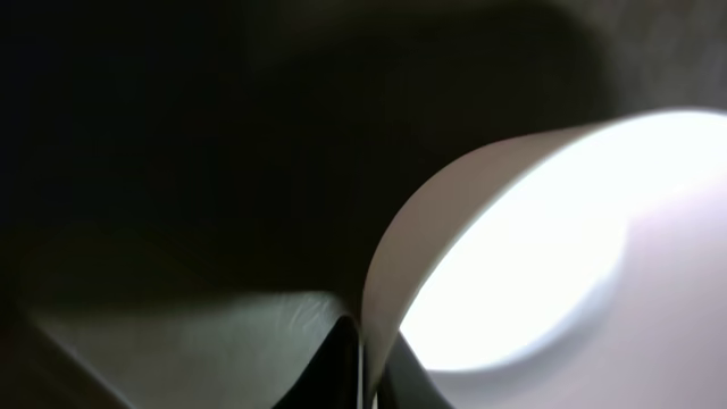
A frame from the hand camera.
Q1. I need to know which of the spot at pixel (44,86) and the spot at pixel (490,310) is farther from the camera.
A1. The spot at pixel (490,310)

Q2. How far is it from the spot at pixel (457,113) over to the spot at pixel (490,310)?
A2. 0.063m

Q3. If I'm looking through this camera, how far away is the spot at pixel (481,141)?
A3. 0.109m

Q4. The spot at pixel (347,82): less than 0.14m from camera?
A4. Yes

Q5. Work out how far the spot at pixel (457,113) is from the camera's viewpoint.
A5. 0.105m

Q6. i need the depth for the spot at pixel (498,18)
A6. 0.100m

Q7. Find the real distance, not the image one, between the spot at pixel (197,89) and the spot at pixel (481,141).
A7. 0.078m

